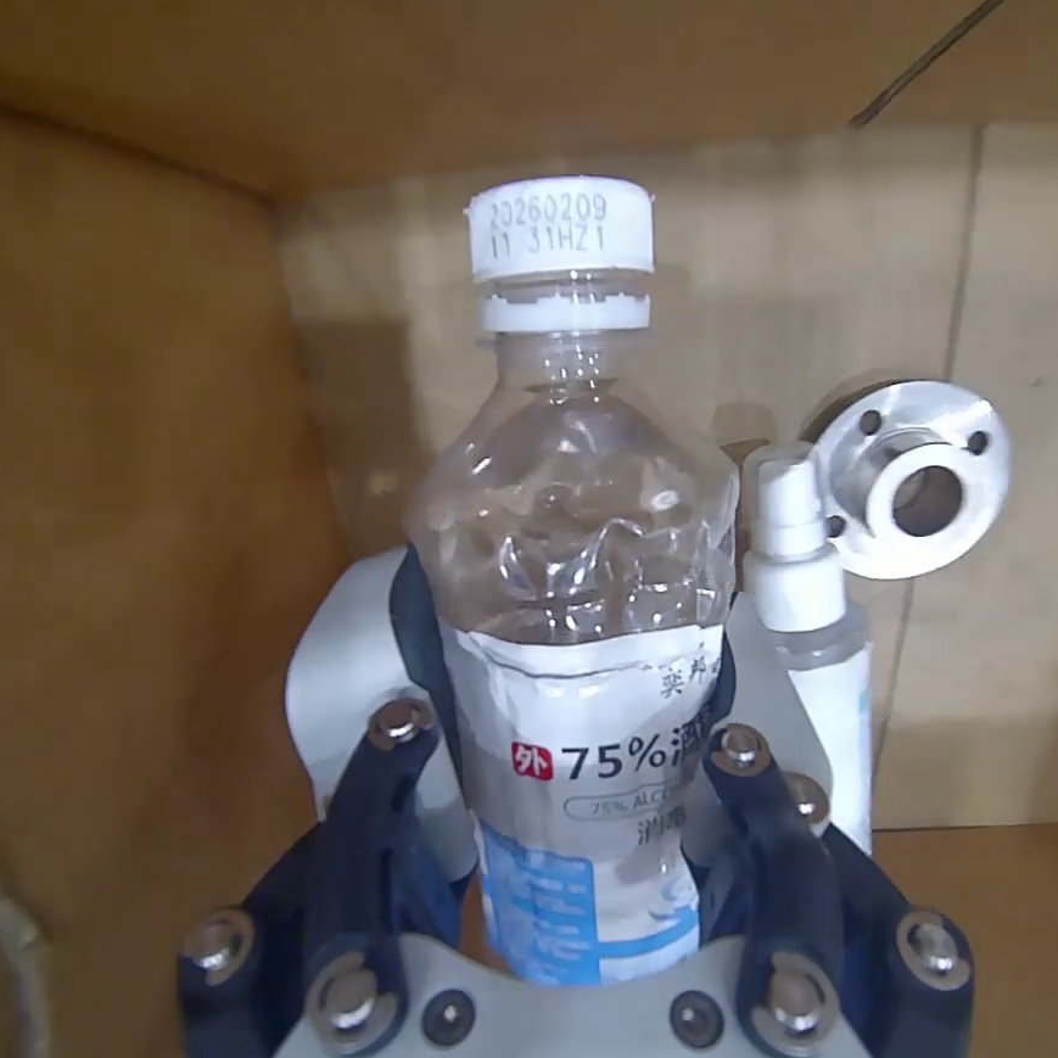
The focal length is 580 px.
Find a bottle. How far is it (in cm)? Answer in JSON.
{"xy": [569, 532], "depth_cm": 8.9}
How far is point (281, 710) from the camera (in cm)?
13.9
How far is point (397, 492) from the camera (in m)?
0.171
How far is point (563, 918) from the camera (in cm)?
11.6
